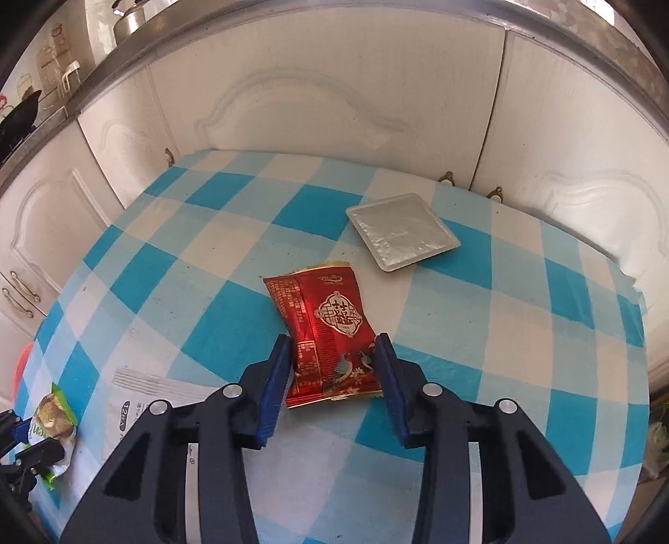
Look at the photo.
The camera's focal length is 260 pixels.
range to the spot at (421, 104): 17.3 centimeters.
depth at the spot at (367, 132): 21.4 centimeters.
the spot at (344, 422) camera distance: 10.9 centimeters.
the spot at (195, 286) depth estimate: 15.8 centimeters.
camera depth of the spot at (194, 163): 26.8 centimeters.
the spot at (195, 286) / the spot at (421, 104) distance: 22.6 centimeters.
